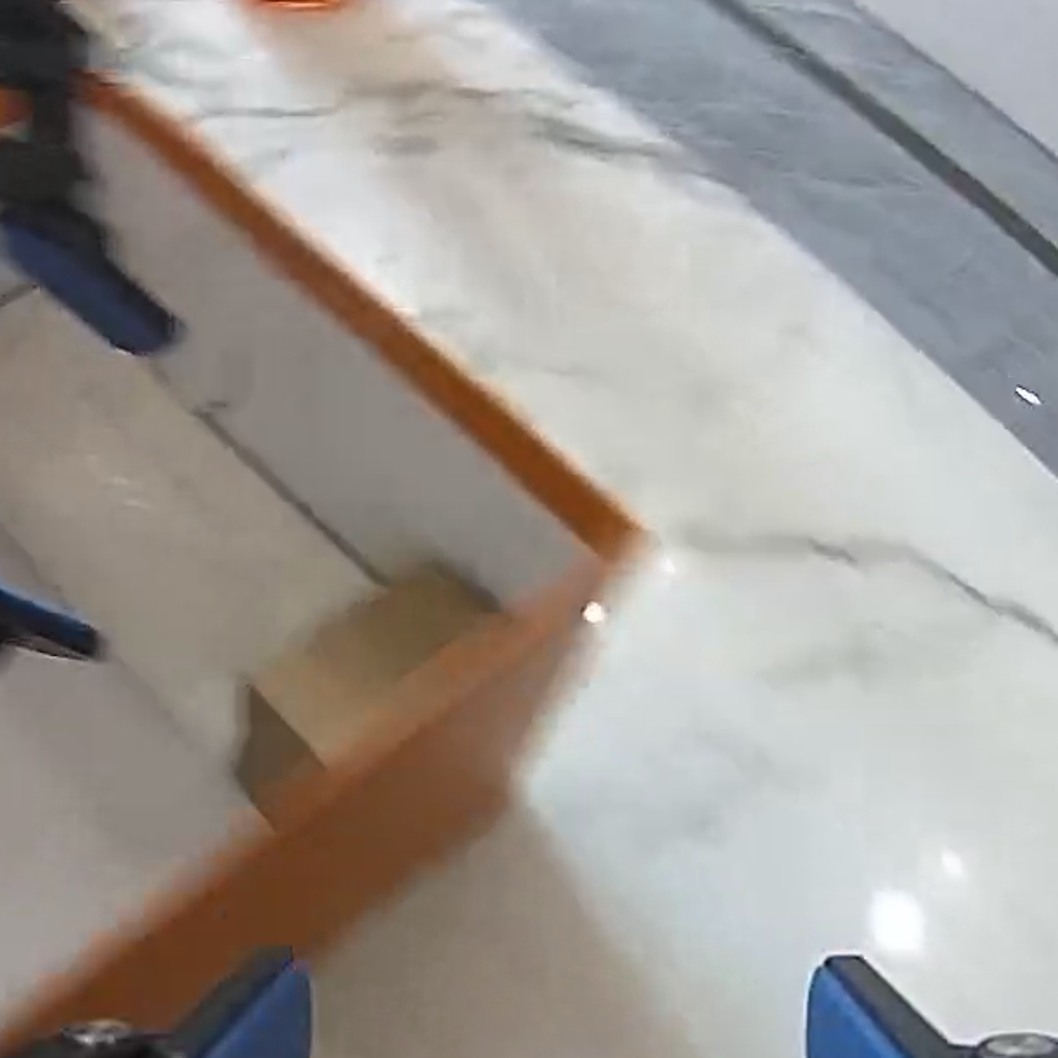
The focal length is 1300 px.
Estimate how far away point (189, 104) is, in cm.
48.0
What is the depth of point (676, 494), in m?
0.43
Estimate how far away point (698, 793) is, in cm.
37.3
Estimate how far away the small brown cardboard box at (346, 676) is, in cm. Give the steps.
Actual size ≈ 6.9 cm
Edges: (237, 756), (470, 587)
Size in the image = √((470 − 237)² + (756 − 587)²) = 288 px
Distance = focal length × actual size ÷ size in the image = 1300 × 6.9 ÷ 288 = 31.1 cm
